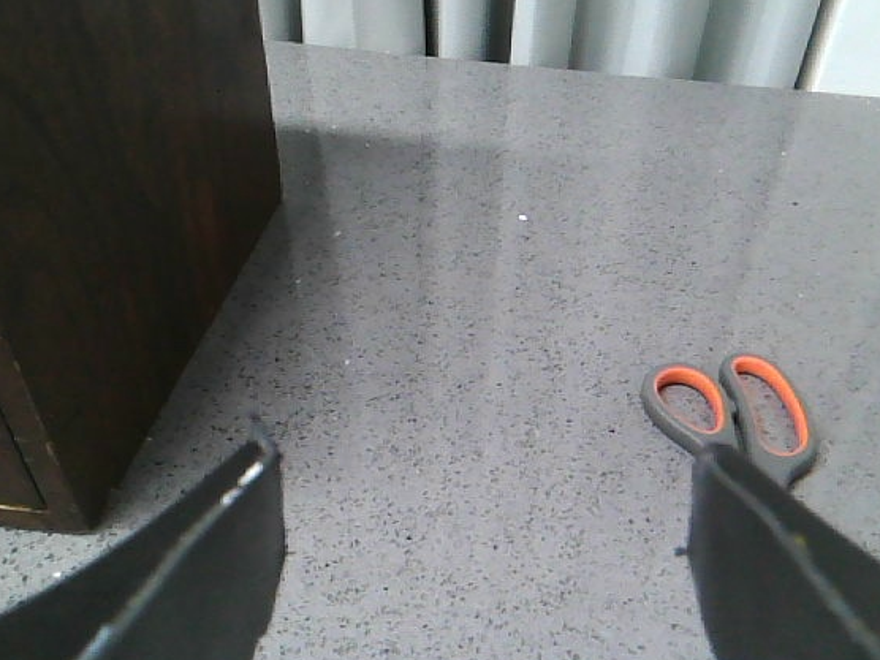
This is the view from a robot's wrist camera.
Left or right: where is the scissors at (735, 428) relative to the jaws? right
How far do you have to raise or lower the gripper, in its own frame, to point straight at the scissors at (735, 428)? down: 0.121 m
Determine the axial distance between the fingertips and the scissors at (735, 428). about 0.219 m
